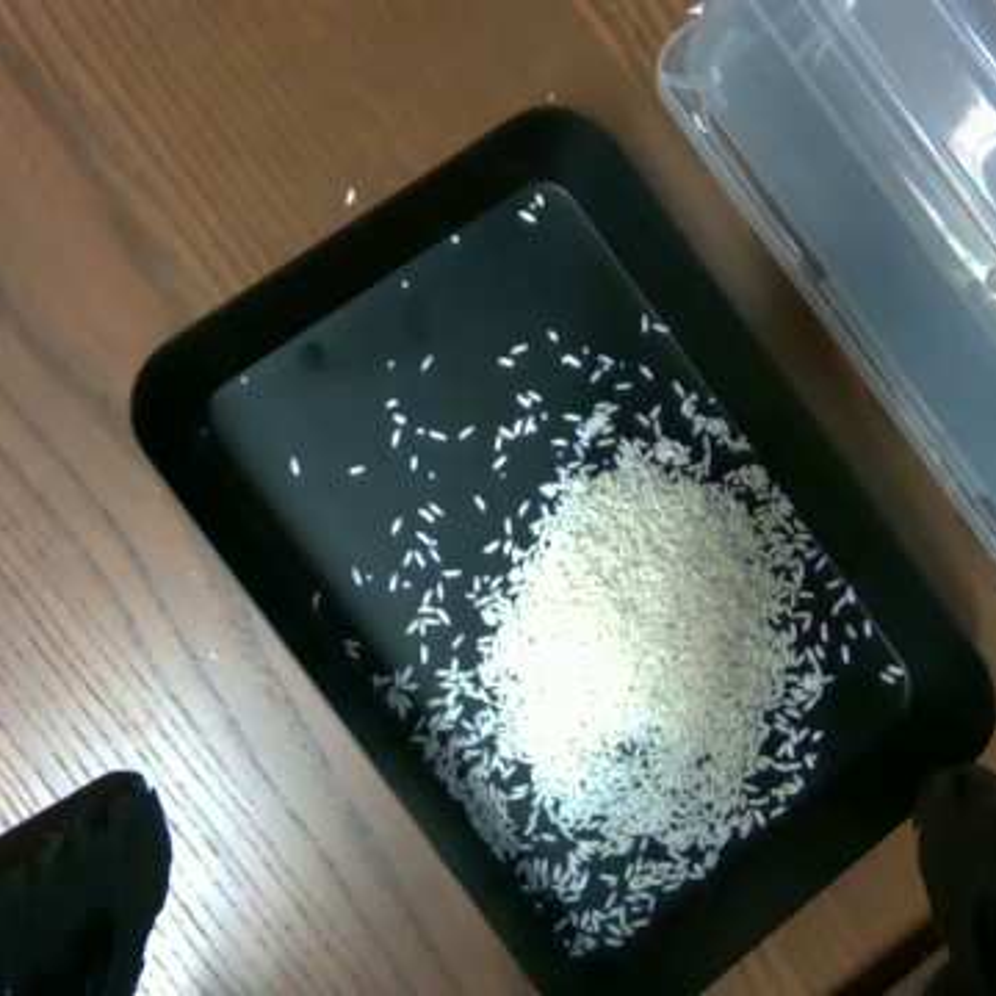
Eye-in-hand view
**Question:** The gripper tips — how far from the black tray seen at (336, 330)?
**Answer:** 260 mm

